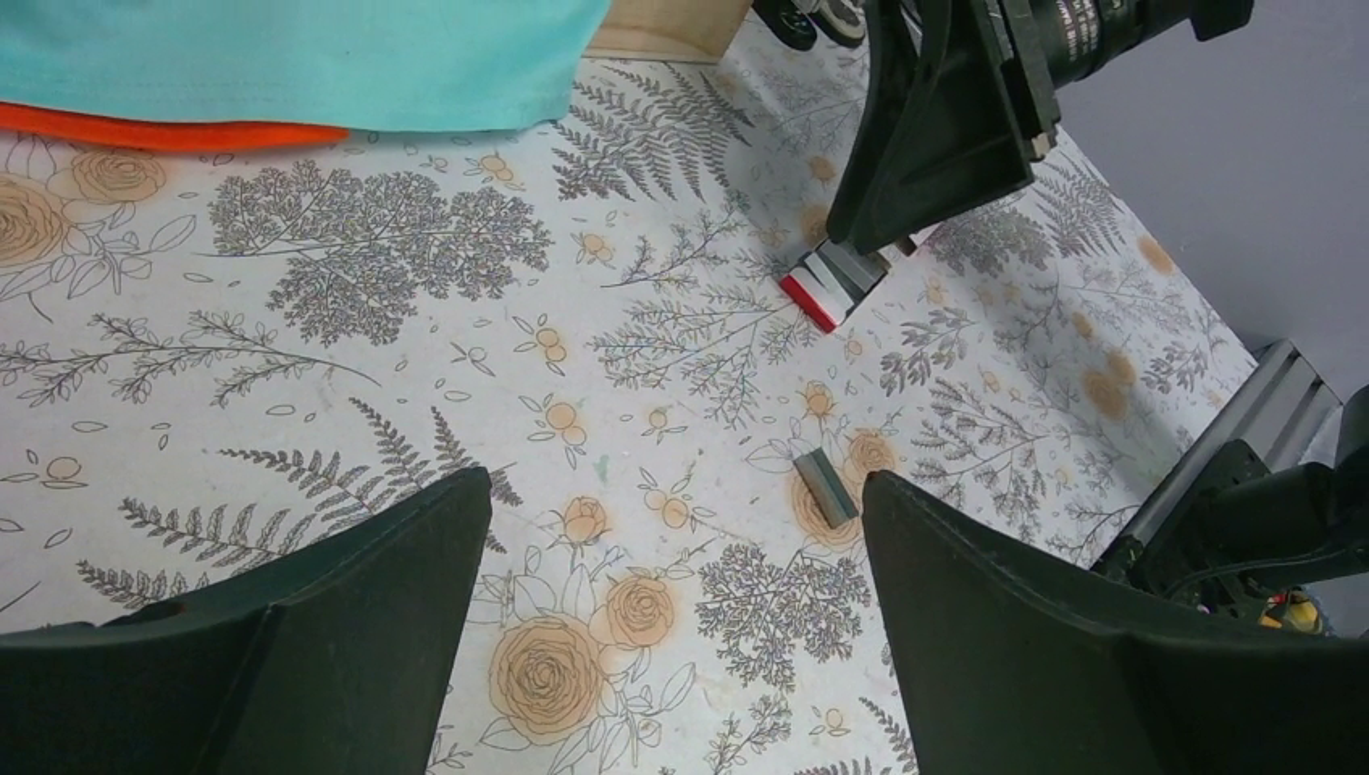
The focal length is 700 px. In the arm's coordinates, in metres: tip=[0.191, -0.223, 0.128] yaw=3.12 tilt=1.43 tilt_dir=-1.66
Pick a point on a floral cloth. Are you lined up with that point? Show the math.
Floral cloth: pixel (325, 323)
Going straight down, the gripper lands at: (541, 611)
Gap right in the image ≈ -0.093 m
Gap up in the image ≈ 0.095 m
Image right, in the arm's axes = (cos(yaw), sin(yaw)) = (cos(3.12), sin(3.12)) = (-1.000, 0.022)
Image up, in the arm's axes = (-sin(yaw), cos(yaw)) = (-0.022, -1.000)
Move = gap right × image right + gap up × image up = -0.093 × (-1.000, 0.022) + 0.095 × (-0.022, -1.000) = (0.091, -0.097) m
Target = tip + move = (0.191, -0.223) + (0.091, -0.097) = (0.282, -0.320) m
Length of the move = √(0.091² + (-0.097)²) = 0.133 m
Lined up (within 0.02 m)? 0.133 ≥ 0.02, so no
